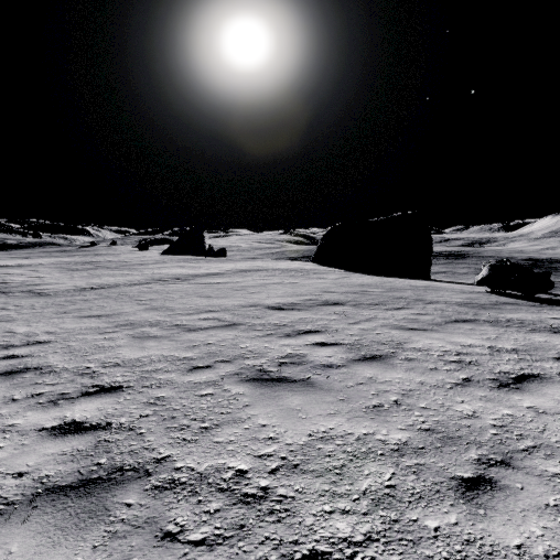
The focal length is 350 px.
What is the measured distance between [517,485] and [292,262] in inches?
1239

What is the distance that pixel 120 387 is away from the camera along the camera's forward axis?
498 centimetres

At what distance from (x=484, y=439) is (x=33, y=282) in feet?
84.8

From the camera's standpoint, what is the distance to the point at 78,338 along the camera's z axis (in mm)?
8127

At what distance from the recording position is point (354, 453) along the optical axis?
3102 millimetres

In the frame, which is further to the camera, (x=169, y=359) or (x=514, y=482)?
(x=169, y=359)

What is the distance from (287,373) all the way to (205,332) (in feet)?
11.4

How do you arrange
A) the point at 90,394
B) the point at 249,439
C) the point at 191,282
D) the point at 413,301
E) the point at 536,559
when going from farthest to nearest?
1. the point at 191,282
2. the point at 413,301
3. the point at 90,394
4. the point at 249,439
5. the point at 536,559

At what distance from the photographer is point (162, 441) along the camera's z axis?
350 cm

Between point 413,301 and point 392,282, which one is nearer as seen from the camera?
point 413,301

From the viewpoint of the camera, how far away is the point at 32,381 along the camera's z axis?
17.9 ft

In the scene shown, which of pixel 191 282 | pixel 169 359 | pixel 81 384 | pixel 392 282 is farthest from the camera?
pixel 191 282

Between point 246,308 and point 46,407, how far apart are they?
22.7 ft

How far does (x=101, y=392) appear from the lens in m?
4.82

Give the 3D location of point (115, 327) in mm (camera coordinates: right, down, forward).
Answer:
(-4078, 1246, 9126)

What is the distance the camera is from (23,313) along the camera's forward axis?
1215cm

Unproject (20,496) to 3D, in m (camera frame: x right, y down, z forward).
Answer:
(-2.00, 1.70, 2.83)

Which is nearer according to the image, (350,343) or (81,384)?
(81,384)

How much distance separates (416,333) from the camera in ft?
23.8

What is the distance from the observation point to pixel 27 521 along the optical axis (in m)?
2.55

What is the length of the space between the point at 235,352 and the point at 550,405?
15.5 ft

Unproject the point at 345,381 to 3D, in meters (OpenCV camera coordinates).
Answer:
(0.92, 1.43, 4.75)

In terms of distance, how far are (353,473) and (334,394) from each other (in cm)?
156
